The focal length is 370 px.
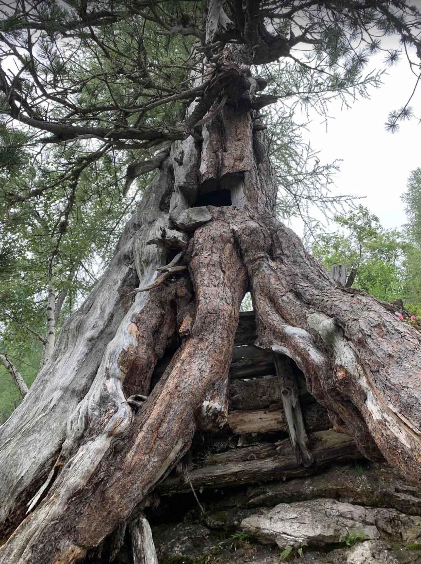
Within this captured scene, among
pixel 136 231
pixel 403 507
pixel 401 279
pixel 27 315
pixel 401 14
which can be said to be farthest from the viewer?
pixel 401 279

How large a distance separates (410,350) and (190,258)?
2.43m

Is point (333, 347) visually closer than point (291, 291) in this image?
Yes

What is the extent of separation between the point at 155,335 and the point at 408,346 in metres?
2.25

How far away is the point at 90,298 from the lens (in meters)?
4.86

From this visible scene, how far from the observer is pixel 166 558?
307 centimetres

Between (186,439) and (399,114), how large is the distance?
421 centimetres

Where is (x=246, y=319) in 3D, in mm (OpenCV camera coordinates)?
(447, 467, 4645)

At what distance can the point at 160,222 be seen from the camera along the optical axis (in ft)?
16.3

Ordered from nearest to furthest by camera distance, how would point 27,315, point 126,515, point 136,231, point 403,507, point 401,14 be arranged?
point 126,515, point 403,507, point 401,14, point 136,231, point 27,315

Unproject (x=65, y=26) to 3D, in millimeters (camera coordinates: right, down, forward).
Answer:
(-1323, -2328, 3391)

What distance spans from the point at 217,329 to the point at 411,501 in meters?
2.16

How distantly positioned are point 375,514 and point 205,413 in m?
1.71

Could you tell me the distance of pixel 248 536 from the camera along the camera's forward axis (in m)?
3.21

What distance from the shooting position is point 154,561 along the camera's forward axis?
8.36 feet

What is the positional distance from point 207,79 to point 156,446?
5.56m

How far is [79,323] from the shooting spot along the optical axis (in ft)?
14.4

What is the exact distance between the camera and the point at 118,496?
2.35 m

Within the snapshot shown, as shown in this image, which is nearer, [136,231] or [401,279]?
[136,231]

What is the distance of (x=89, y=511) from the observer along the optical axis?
226cm

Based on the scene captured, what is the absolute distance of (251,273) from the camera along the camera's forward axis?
4023 mm

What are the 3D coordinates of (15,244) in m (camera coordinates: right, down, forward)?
(-4.32, -0.84, 8.26)

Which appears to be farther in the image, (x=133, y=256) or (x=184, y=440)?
(x=133, y=256)
